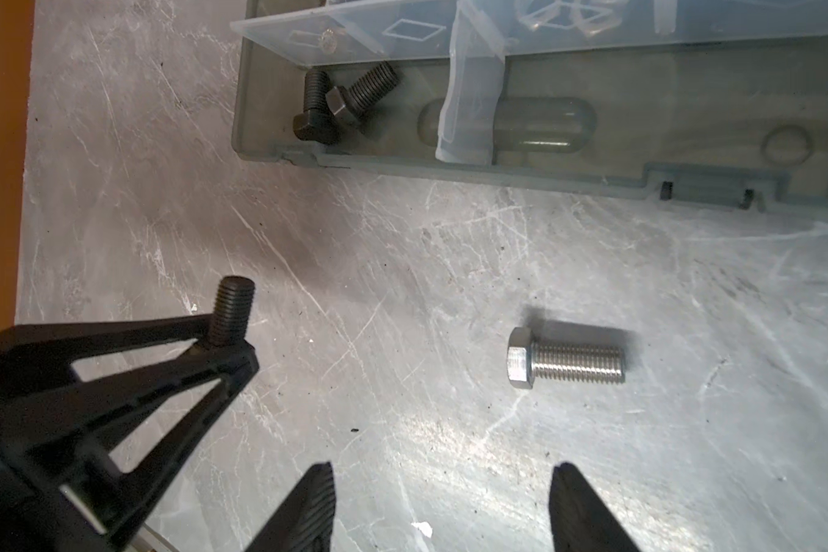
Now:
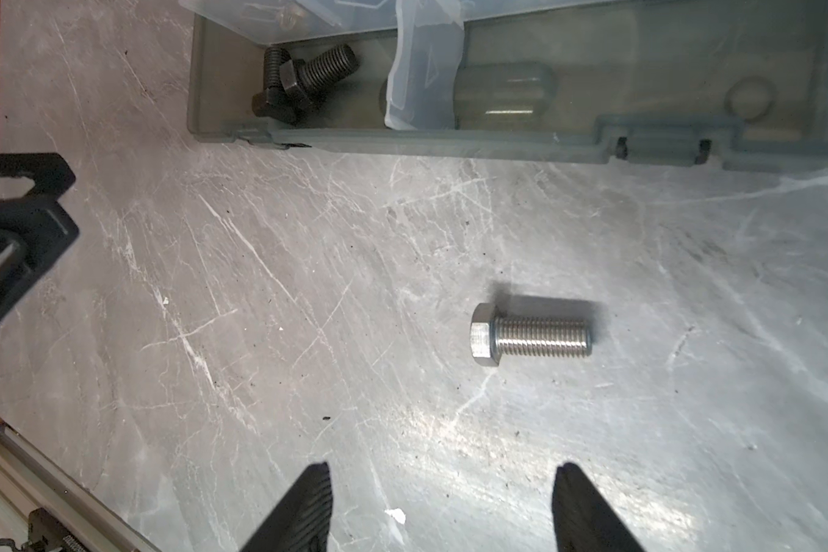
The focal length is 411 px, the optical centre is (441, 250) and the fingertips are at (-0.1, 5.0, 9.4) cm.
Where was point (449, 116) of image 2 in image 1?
[488, 145]
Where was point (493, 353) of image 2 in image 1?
[529, 377]
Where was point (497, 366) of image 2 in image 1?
[530, 388]
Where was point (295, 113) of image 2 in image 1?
[334, 135]
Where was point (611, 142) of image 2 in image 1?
[656, 185]
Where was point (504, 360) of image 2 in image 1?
[537, 383]
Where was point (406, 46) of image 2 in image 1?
[457, 84]
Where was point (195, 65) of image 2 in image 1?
[241, 86]
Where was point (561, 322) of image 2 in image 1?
[596, 349]
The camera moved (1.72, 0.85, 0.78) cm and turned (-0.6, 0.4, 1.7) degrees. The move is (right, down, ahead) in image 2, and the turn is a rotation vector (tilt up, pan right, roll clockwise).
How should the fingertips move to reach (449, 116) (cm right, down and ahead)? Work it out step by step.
In image 1: (488, 145)
Lens distortion: small
Without the rotation = (488, 145) rotated by (0.6, -0.4, -1.7) degrees = (482, 139)
Shift in x = 482 − 449 = 33 px
Pixels from centre = 482 − 441 = 41 px
Depth = (focal length × move right − pixels from centre × move ahead) ÷ shift = (411 × 1.72 − 41 × 0.78) ÷ 33 = (706.92 − 31.98) ÷ 33 = 674.94 ÷ 33 = 20.5 cm
Right of the camera ≈ 0.4 cm
Down from the camera ≈ -6.3 cm
Offset = (right, down, depth) − fingertips = (0.4, -6.3, 20.5) − (-0.1, 5.0, 9.4) = (0.5, -11.3, 11.1) cm
If I closed now, would that point be between the fingertips? no
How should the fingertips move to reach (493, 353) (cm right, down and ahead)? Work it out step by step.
In image 1: (529, 377)
Lens distortion: small
Without the rotation = (529, 377) rotated by (0.6, -0.4, -1.7) degrees = (529, 370)
Shift in x = 529 − 493 = 36 px
Pixels from centre = 529 − 441 = 88 px
Depth = (focal length × move right − pixels from centre × move ahead) ÷ shift = (411 × 1.72 − 88 × 0.78) ÷ 36 = (706.92 − 68.64) ÷ 36 = 638.28 ÷ 36 = 17.7 cm
Right of the camera ≈ 2.2 cm
Down from the camera ≈ 4.2 cm
Offset = (right, down, depth) − fingertips = (2.2, 4.2, 17.7) − (-0.1, 5.0, 9.4) = (2.3, -0.8, 8.3) cm
If I closed now, would that point be between the fingertips? no
